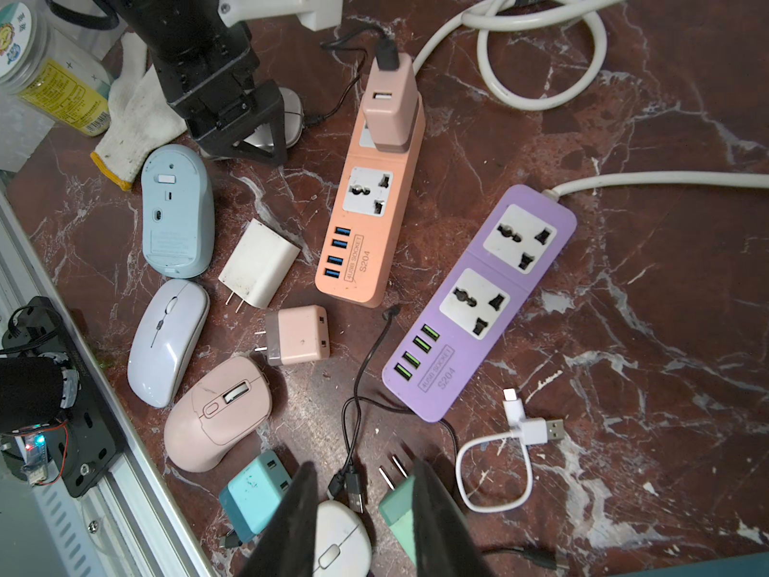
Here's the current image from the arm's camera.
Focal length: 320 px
[INFO] the purple power strip @ [525, 233] maximum length: 15.8 cm
